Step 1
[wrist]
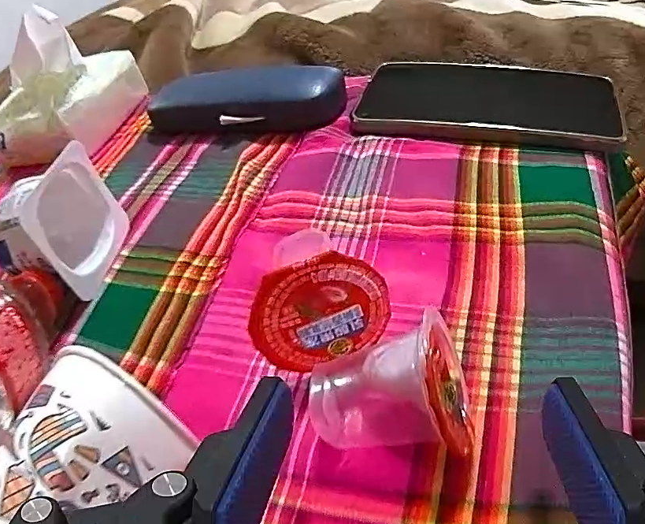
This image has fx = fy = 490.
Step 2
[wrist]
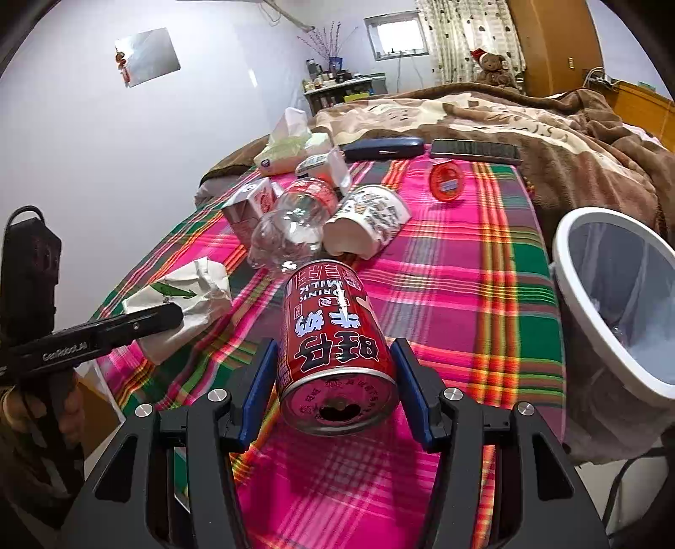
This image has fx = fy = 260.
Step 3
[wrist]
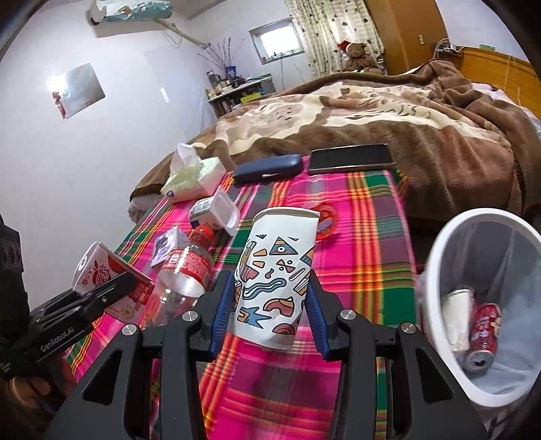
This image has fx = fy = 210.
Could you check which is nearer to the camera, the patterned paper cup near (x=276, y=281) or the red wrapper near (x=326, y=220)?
patterned paper cup
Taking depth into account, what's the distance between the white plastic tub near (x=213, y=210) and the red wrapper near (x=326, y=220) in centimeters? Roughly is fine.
15
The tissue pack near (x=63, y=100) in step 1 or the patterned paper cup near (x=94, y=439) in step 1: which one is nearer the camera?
patterned paper cup
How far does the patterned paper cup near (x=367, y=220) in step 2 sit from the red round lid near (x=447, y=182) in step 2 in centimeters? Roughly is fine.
11
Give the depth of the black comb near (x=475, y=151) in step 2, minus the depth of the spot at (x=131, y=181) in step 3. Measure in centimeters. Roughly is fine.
-100
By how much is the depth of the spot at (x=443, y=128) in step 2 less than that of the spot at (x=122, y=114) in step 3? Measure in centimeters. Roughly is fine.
67
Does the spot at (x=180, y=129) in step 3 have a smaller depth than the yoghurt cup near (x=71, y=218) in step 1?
No
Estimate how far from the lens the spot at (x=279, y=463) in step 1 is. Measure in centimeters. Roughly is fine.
11
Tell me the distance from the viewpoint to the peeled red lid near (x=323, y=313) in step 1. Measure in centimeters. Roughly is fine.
15
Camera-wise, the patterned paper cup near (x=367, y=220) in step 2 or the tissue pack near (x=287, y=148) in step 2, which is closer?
patterned paper cup
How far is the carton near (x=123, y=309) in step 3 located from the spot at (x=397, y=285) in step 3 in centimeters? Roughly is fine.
25
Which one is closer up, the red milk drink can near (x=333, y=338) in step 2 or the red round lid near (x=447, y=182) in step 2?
red milk drink can
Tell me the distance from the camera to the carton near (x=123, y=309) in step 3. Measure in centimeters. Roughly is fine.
14
